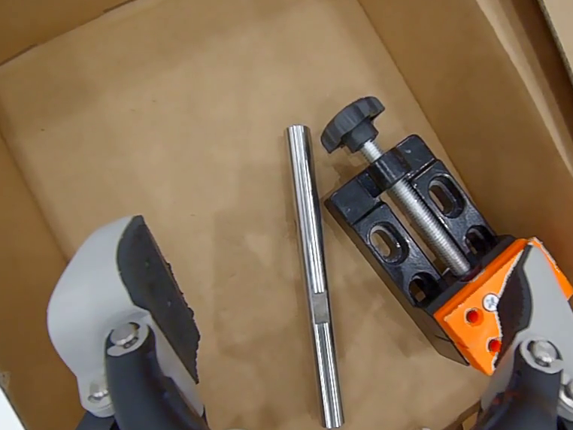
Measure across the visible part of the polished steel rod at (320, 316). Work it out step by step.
True size ≈ 15.2 cm
Edge pixels: (297, 125), (334, 429)
Size in the image = √((334 - 297)² + (429 - 125)²) = 306 px
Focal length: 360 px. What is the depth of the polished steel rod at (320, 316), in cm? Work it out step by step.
Depth = focal length · true size / size in the image = 360 · 15.2 / 306 = 17.9 cm
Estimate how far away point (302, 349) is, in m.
0.184
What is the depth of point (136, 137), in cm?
18.0
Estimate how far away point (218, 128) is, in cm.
18.8
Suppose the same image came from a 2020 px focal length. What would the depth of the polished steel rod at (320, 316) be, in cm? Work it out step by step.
Depth = focal length · true size / size in the image = 2020 · 15.2 / 306 = 100.3 cm
